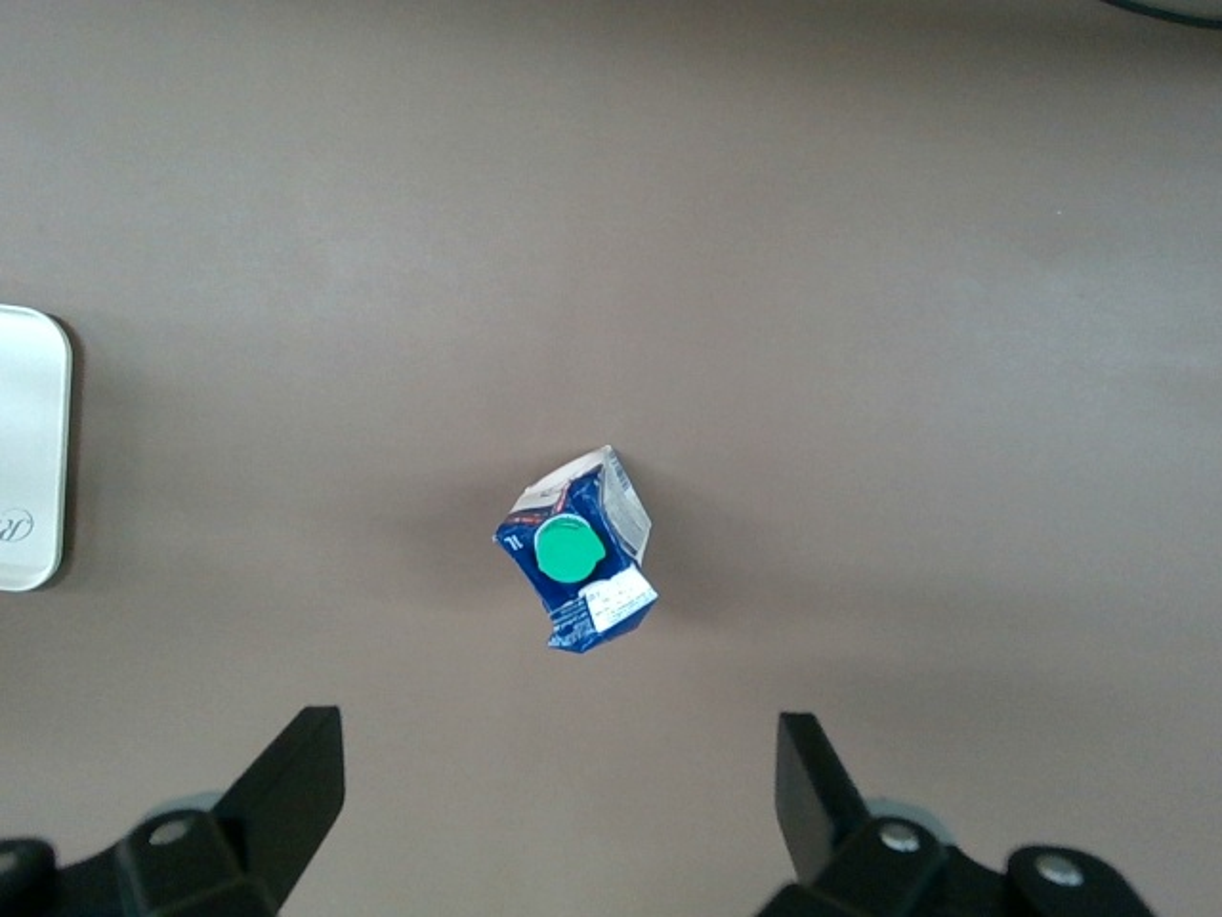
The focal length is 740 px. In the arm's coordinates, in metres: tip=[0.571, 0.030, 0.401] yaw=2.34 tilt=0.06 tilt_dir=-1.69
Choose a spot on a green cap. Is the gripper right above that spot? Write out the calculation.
Green cap: at (569, 549)
Going straight down, the gripper lands at: (605, 551)
Offset right in the image ≈ -0.017 m
Offset up in the image ≈ 0.001 m
Image right, in the arm's axes = (cos(yaw), sin(yaw)) = (cos(2.34), sin(2.34)) = (-0.696, 0.718)
Image up, in the arm's axes = (-sin(yaw), cos(yaw)) = (-0.718, -0.696)
Move = offset right · image right + offset up · image up = -0.017 · (-0.696, 0.718) + 0.001 · (-0.718, -0.696) = (0.011, -0.013) m
Goal = tip + move = (0.571, 0.030) + (0.011, -0.013) = (0.582, 0.017) m
Distance to move = √(0.011² + (-0.013)²) = 0.017 m
Lined up (within 0.02 m)? 0.017 < 0.02, so yes
